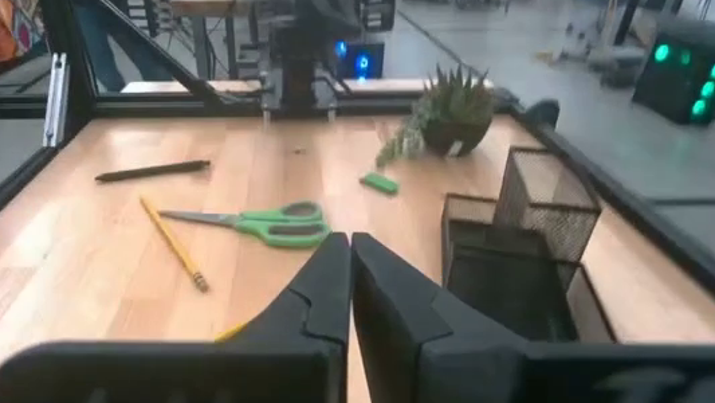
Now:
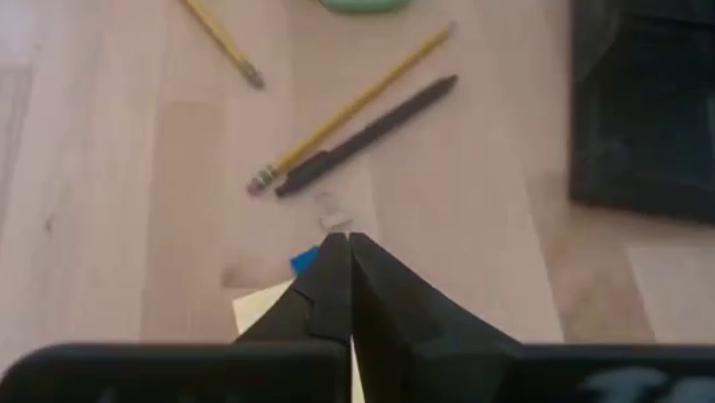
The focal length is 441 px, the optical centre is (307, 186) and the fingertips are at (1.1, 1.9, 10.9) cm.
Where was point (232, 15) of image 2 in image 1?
[197, 246]
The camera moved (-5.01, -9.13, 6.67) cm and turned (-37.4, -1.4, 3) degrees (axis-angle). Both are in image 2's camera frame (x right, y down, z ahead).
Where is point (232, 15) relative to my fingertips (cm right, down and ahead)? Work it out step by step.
Same point in image 1: (197, 246)
Lens distortion: small
Without the rotation = (197, 246) rotated by (37.4, 1.4, -3) degrees = (190, -58)
Shift in y = -58 - 15 = -73 px
Pixels from centre = -58 - 186 = -244 px
Depth = (focal length · move down - pixels from centre · move ahead) / shift = (441 · (-9.13) - (-244) · 6.67) / (-73) = (-4026.33 - (-1627.48)) / (-73) = -2398.85 / (-73) = 32.9 cm
Right of the camera = (x - centre x) · depth / focal length = (232 - 307) · 32.9 / 441 = -5.6 cm
Down from the camera = (y - centre y) · depth / focal length = (15 - 186) · 32.9 / 441 = -12.8 cm
Offset = (right, down, depth) - fingertips = (-5.6, -12.8, 32.9) - (1.1, 1.9, 10.9) = (-6.7, -14.7, 22.0) cm
Between the fingers? no
